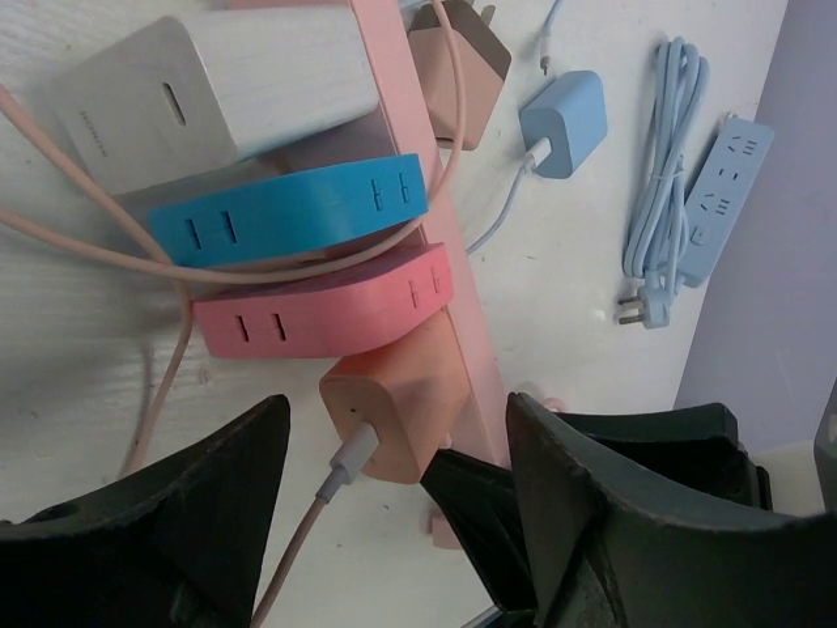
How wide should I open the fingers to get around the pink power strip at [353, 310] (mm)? I'd estimate 20 mm.
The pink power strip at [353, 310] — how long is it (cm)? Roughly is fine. 7 cm.
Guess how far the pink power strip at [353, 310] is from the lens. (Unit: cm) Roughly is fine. 12 cm.
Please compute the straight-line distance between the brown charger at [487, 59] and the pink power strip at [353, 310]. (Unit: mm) Approximately 140 mm.
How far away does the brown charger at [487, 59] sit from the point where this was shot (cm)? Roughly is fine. It's about 21 cm away.
